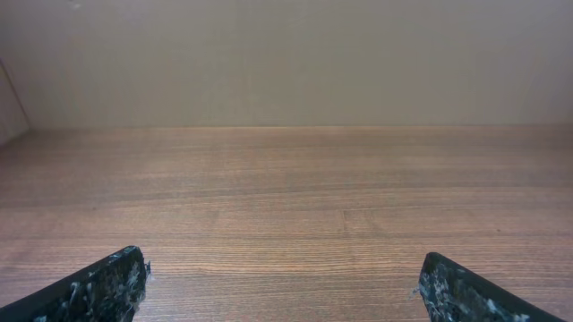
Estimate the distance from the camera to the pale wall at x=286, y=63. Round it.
about 56 cm
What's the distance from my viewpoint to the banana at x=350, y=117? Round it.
I don't see the banana anywhere in the frame.
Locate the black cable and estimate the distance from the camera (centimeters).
I don't see a black cable.
